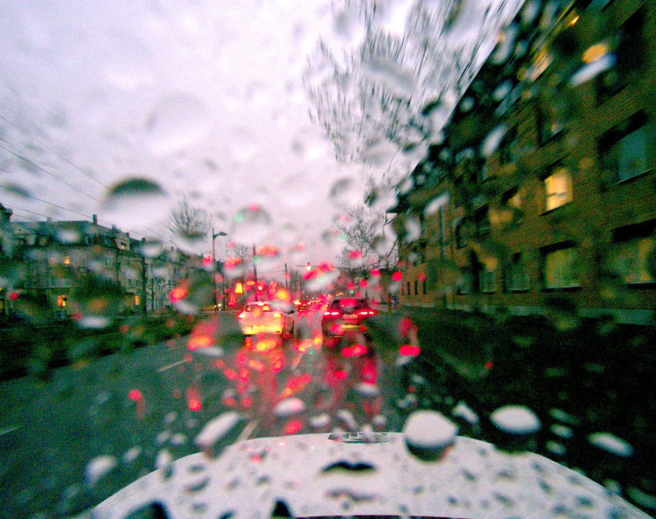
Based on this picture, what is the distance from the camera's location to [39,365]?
8786 millimetres

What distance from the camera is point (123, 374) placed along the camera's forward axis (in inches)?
308

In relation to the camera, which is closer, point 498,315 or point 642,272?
point 642,272

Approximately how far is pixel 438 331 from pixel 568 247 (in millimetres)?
7310

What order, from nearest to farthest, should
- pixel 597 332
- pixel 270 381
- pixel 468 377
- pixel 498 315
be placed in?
pixel 468 377 → pixel 597 332 → pixel 270 381 → pixel 498 315

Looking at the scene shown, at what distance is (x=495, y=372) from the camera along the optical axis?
609cm

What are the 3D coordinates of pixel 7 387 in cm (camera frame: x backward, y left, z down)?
(-677, 577, 232)

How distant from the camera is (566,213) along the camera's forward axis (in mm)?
14901

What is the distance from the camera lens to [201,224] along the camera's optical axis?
73.4 ft

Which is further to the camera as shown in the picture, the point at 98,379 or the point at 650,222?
the point at 650,222

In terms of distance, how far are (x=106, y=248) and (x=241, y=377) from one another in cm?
6756

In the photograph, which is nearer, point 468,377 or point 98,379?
point 468,377

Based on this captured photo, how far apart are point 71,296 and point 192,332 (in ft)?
200

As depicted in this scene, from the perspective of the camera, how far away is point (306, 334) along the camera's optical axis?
1126cm

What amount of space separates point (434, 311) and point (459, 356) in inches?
926

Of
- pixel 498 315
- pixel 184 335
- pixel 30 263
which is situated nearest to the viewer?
pixel 184 335

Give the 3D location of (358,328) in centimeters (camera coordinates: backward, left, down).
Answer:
(-1128, -100, 219)

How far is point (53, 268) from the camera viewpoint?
65971 mm

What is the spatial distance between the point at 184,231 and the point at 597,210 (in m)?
20.3

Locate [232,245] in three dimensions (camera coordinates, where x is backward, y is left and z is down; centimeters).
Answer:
(-3593, 908, -123)

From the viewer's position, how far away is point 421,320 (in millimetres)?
18928

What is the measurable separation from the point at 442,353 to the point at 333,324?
3949mm

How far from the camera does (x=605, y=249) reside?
13029 mm
